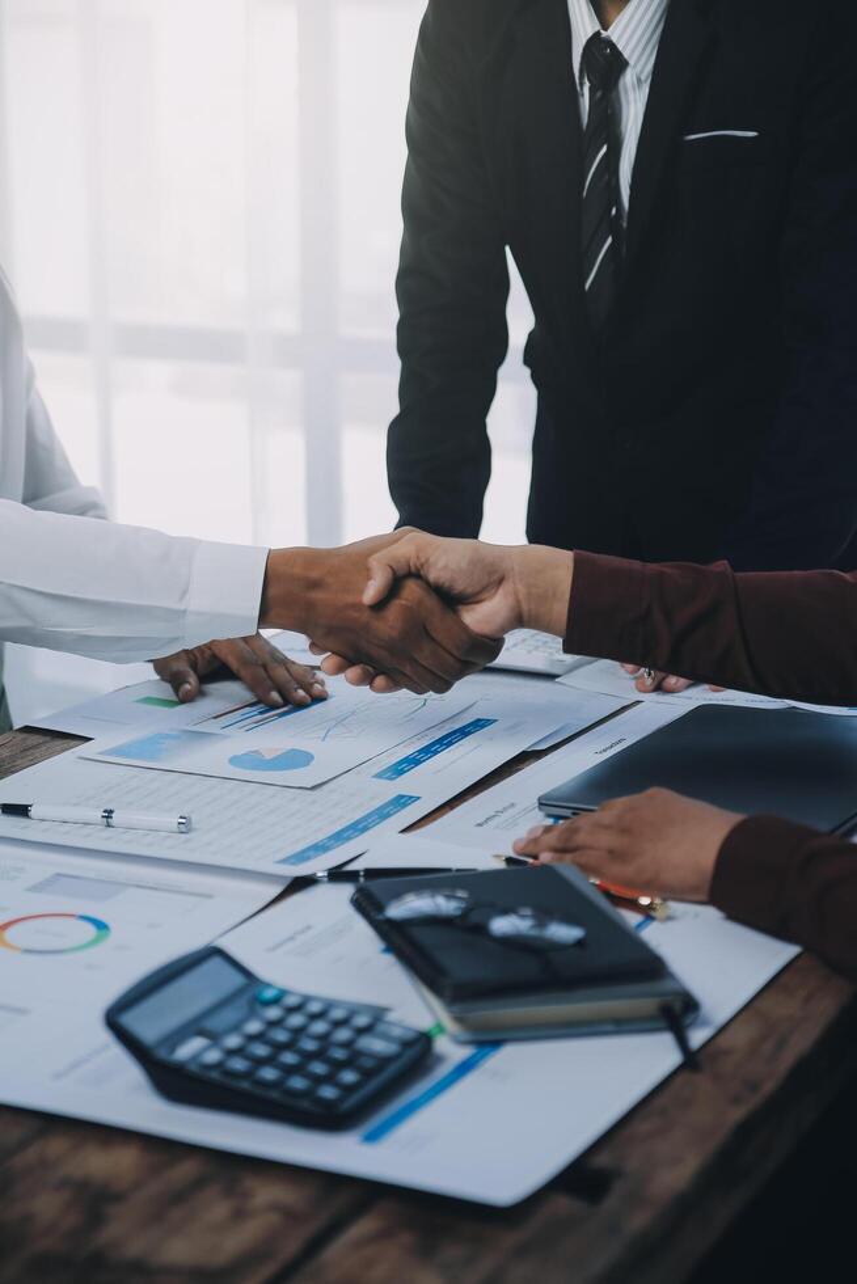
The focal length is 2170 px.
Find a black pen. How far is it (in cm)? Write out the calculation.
Position in the image: (379, 874)
Edges: (307, 878), (475, 870)
Span in pixels = sqrt((475 - 307)**2 + (878 - 870)**2) = 168 px
Real span ~ 10.1 cm
Depth = focal length * real span / span in pixels = 2170 * 10.1 / 168 = 130.5 cm
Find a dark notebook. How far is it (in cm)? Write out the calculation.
Position in the image: (505, 961)
Edges: (353, 903), (659, 958)
Span in pixels = sqrt((659 - 353)**2 + (958 - 903)**2) = 311 px
Real span ~ 16.3 cm
Depth = focal length * real span / span in pixels = 2170 * 16.3 / 311 = 113.7 cm
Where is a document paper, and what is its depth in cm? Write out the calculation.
Position in the image: (286, 736)
Edges: (85, 756), (475, 697)
Span in pixels = sqrt((475 - 85)**2 + (756 - 697)**2) = 394 px
Real span ~ 29.1 cm
Depth = focal length * real span / span in pixels = 2170 * 29.1 / 394 = 160.3 cm
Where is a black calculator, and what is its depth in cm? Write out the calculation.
Position in the image: (262, 1043)
Edges: (108, 1012), (412, 1072)
Span in pixels = sqrt((412 - 108)**2 + (1072 - 1012)**2) = 310 px
Real span ~ 15.2 cm
Depth = focal length * real span / span in pixels = 2170 * 15.2 / 310 = 106.4 cm
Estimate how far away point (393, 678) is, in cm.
173.6
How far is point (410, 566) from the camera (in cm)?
184.2
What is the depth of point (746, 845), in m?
1.244
